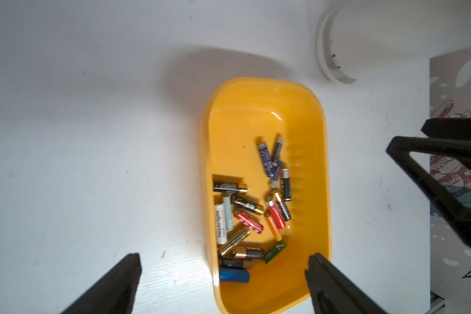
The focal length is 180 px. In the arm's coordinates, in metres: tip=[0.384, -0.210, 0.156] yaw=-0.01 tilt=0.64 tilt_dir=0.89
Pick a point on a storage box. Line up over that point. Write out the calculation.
Storage box: pixel (265, 84)
Where the gripper would land: (177, 205)
Error right in the image ≈ 0.083 m
Error up in the image ≈ 0.128 m
Image right, in the arm's axes = (cos(yaw), sin(yaw)) = (cos(-0.01), sin(-0.01)) = (1.000, -0.010)
Image up, in the arm's axes = (-sin(yaw), cos(yaw)) = (0.010, 1.000)
Move = error right × image right + error up × image up = 0.083 × (1.000, -0.010) + 0.128 × (0.010, 1.000) = (0.084, 0.127) m
Goal = tip + move = (0.384, -0.210) + (0.084, 0.127) = (0.468, -0.083) m
Length of the move = √(0.084² + 0.127²) = 0.152 m
Lined up before the move (within 0.02 m)? 0.152 ≥ 0.02, so no
